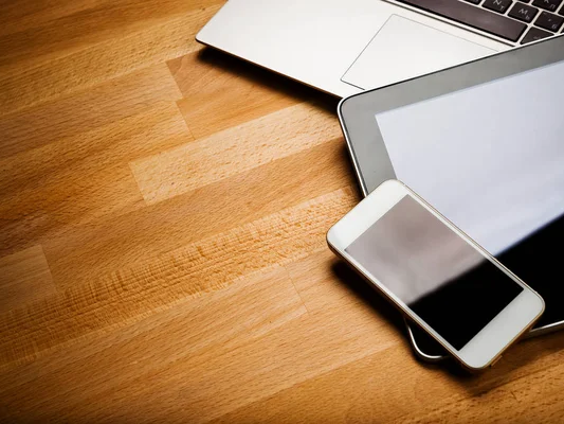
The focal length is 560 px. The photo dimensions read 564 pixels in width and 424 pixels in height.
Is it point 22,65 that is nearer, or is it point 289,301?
point 289,301

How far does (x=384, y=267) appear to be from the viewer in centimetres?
46

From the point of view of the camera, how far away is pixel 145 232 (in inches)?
21.0

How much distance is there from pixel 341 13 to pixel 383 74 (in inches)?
3.5

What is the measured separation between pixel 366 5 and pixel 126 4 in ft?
0.91

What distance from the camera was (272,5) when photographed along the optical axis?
0.61 m

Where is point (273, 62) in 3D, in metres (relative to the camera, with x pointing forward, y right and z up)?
(0.58, -0.01, 0.15)

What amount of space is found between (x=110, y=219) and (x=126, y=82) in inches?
6.4

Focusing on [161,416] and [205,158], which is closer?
[161,416]

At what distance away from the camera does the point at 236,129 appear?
22.5 inches

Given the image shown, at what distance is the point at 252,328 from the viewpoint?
492mm

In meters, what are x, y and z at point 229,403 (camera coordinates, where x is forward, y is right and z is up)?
(0.47, -0.04, -0.16)

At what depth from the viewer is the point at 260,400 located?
0.47 m

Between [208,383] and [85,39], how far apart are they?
1.35 ft

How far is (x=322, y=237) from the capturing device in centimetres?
52

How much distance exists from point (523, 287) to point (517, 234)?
47mm

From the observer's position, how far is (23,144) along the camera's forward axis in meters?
0.59

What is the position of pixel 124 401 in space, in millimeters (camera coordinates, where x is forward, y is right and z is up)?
(478, -134, -160)

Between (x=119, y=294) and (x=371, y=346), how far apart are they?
231 mm

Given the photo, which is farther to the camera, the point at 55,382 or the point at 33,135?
the point at 33,135

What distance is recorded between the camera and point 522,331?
0.43 metres
